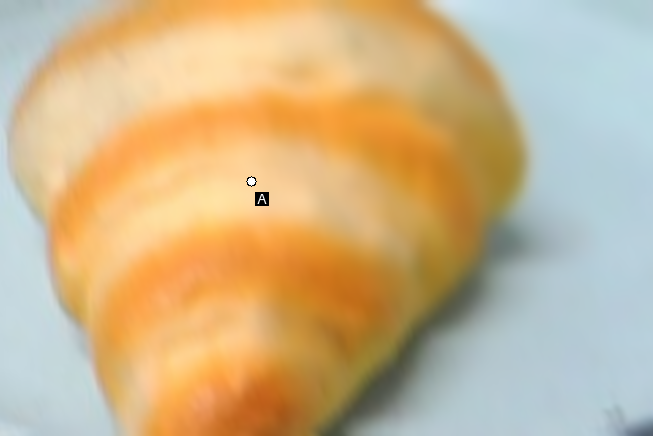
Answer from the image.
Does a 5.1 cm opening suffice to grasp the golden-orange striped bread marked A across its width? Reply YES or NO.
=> NO
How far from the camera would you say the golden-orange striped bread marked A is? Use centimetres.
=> 19.4 cm
